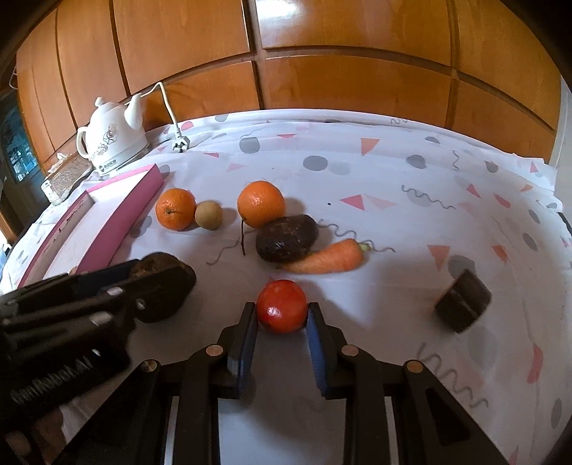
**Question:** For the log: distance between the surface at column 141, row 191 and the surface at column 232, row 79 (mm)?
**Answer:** That's roughly 318 millimeters.

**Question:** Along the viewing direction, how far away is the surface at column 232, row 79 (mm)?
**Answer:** Maybe 348 millimeters.

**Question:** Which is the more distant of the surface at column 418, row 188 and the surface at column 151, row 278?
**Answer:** the surface at column 418, row 188

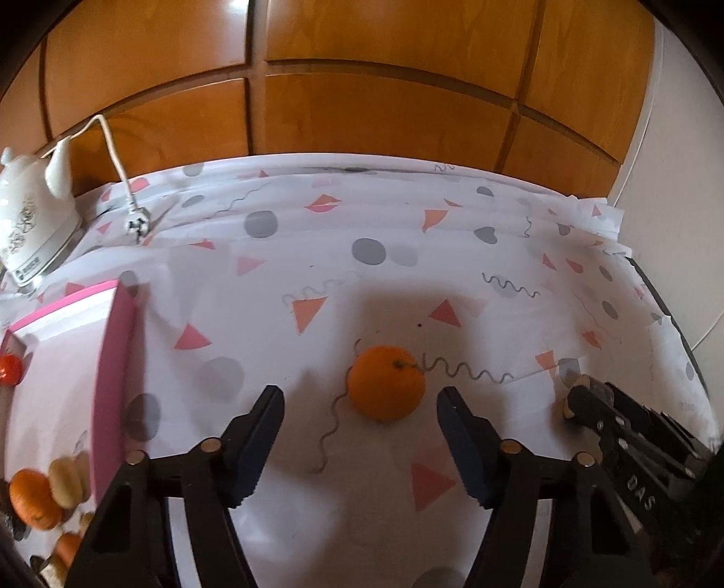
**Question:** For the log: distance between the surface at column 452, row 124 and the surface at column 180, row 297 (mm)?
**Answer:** That's roughly 408 millimeters.

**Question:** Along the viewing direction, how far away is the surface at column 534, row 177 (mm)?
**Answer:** Maybe 395 millimeters.

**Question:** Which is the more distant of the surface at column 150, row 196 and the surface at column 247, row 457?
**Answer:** the surface at column 150, row 196

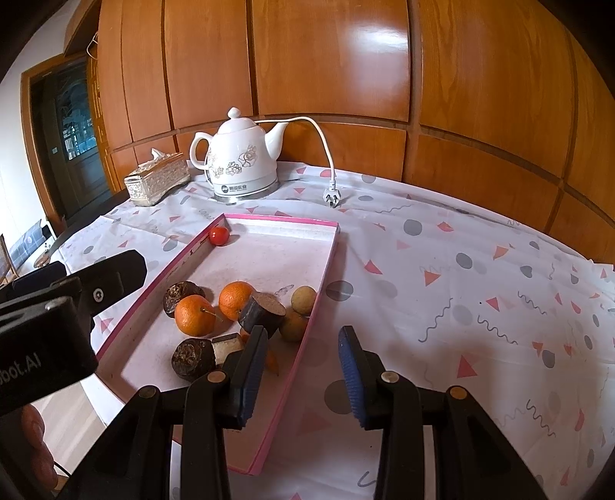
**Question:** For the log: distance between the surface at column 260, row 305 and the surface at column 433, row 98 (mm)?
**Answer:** That's roughly 481 millimeters.

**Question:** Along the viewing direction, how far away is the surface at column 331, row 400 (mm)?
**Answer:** Maybe 170 millimeters.

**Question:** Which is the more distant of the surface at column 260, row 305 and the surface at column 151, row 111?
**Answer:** the surface at column 151, row 111

